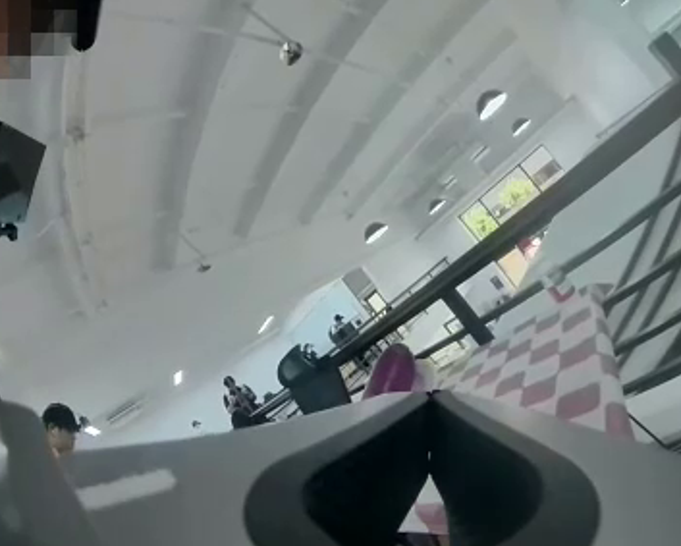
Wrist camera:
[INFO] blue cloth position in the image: Not in this picture.
[INFO] point (431, 31) camera range: 318.3cm.
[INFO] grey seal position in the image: Not in frame.
[INFO] depth at the cloth at (560, 348): 52.6cm.
[INFO] eggplant position in the image: (390, 371)
[INFO] further back: point (537, 361) or point (226, 43): Point (226, 43).
